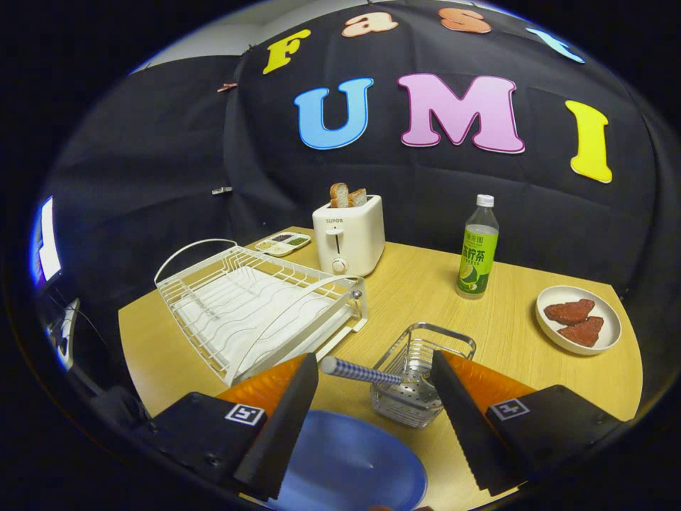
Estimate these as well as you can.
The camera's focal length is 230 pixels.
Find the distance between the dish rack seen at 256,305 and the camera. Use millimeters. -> 415 mm
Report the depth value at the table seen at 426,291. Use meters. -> 0.415 m
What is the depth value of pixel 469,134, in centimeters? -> 46.2 cm
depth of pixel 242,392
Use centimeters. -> 8.7 cm
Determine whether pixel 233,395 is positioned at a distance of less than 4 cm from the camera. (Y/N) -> N
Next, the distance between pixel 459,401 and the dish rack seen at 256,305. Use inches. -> 15.8 in
